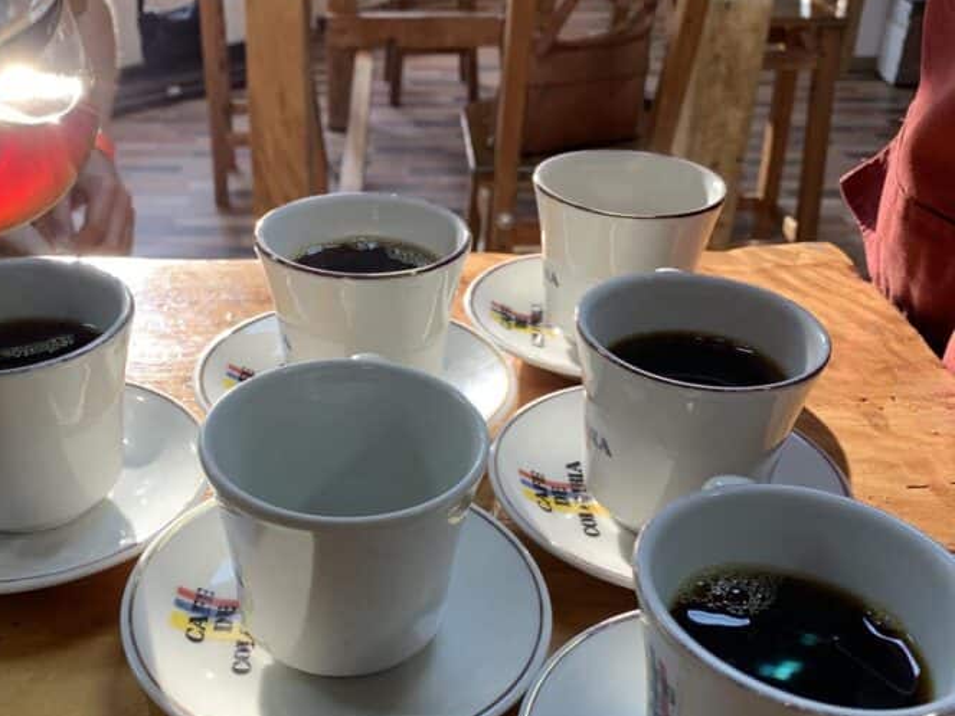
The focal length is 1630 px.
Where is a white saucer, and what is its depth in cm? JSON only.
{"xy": [332, 709], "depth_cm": 45.1}
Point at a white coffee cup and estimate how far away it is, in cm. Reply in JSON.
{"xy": [344, 506], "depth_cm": 48.4}
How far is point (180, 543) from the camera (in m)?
0.479
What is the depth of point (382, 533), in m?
0.436
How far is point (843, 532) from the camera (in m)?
0.445
